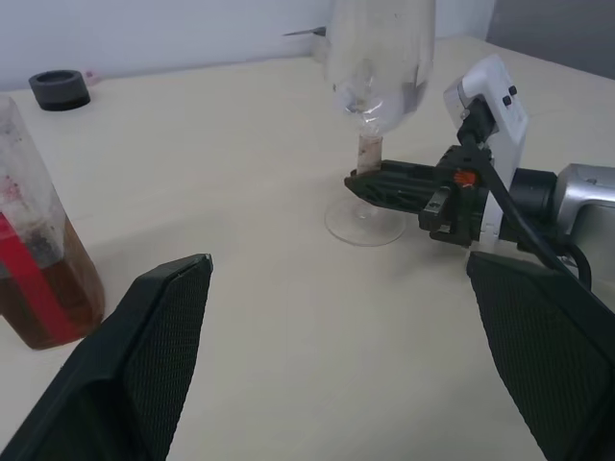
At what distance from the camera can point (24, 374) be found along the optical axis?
0.206m

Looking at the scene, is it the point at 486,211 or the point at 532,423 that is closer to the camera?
the point at 532,423

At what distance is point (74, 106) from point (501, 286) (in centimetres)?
55.9

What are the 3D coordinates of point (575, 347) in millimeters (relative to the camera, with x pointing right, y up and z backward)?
(45, -20, -63)

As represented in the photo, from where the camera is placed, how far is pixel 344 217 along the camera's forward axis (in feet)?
1.041

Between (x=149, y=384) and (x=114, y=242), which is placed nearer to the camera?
(x=149, y=384)

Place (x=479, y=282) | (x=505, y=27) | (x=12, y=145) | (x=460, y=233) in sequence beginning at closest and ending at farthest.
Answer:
(x=479, y=282)
(x=12, y=145)
(x=460, y=233)
(x=505, y=27)

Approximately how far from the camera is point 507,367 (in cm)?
8.2

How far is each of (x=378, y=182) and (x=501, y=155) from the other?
0.083 metres

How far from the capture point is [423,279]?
26.4 cm

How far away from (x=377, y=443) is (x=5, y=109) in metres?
0.241

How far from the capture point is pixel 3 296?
0.195 meters

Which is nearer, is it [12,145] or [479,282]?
[479,282]

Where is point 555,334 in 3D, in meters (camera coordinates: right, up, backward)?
(0.045, -0.019, -0.068)

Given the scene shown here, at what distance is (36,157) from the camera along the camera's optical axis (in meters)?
0.205

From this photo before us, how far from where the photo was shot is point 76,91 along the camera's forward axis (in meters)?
0.478

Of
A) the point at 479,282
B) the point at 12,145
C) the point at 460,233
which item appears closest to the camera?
the point at 479,282

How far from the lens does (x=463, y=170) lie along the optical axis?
0.748 ft

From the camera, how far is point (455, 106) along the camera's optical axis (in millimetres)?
216

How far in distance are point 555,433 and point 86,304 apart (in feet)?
0.777

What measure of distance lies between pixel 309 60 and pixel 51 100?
0.398 m

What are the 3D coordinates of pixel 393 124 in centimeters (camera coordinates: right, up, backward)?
(5.6, 7.1, -24.6)
